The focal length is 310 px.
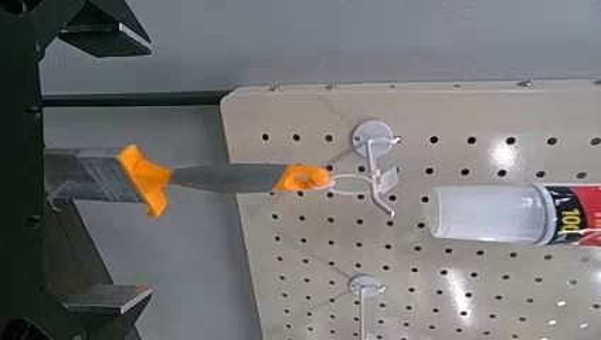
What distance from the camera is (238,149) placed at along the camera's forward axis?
290mm

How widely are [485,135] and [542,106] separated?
41 mm

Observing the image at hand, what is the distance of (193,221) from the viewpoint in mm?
387

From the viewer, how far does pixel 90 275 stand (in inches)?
17.80

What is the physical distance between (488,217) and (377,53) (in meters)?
0.156

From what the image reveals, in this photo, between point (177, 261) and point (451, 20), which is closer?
point (451, 20)

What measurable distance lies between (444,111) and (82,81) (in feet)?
1.150

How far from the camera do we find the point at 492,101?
0.758ft

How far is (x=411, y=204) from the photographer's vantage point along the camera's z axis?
28.4 centimetres

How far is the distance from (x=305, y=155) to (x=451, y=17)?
15.7 cm

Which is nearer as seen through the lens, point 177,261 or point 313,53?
point 313,53

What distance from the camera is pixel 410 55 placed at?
0.248 meters

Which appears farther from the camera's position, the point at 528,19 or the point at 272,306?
the point at 272,306

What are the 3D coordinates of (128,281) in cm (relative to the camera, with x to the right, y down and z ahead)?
(-27.2, 16.9, 47.7)

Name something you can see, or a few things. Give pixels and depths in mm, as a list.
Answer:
- yellow paint brush [107, 176]: 223 mm

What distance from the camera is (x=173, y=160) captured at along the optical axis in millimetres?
348

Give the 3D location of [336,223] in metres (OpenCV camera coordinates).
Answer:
(0.034, 0.050, 0.308)

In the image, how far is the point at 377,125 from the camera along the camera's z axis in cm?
25.2
